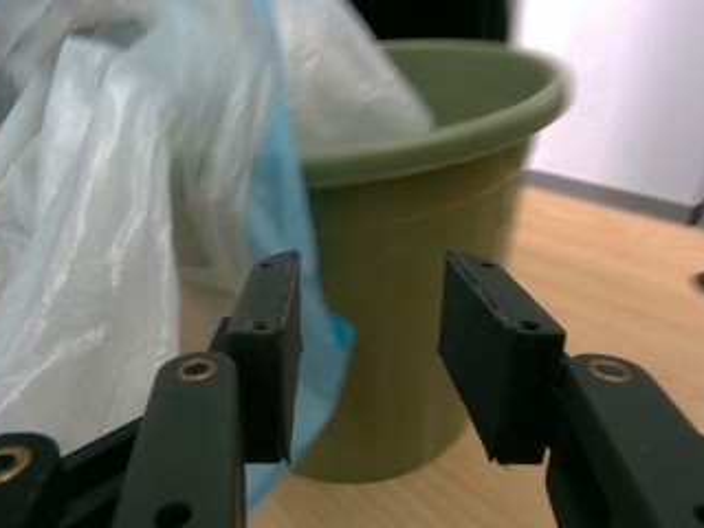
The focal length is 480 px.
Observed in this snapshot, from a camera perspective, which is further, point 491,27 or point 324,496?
point 491,27

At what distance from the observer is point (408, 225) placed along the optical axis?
17.2 centimetres

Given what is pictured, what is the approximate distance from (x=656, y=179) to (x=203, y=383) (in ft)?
6.310

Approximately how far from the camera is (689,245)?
0.439 m

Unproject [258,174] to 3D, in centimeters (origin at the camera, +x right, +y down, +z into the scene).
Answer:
(-2.9, -2.8, 14.8)

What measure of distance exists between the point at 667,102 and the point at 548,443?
1.834 m

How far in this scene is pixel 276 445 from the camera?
0.077 m

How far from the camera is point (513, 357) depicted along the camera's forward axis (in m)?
0.077

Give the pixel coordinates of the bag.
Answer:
(53, 221)

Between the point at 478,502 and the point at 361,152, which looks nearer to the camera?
the point at 361,152

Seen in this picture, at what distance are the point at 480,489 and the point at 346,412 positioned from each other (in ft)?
0.299

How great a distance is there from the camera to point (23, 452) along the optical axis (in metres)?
0.054

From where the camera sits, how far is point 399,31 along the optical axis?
1.518 meters

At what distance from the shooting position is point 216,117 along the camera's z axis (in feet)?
0.488

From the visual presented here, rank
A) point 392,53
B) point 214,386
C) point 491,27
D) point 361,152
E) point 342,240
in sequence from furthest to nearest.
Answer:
point 491,27, point 392,53, point 342,240, point 361,152, point 214,386

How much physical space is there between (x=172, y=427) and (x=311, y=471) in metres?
0.229

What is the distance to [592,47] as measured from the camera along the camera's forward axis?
1.621 metres

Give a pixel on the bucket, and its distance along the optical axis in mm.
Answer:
[416,221], 172 mm

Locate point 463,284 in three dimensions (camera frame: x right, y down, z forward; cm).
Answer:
(2.2, 0.4, 9.4)
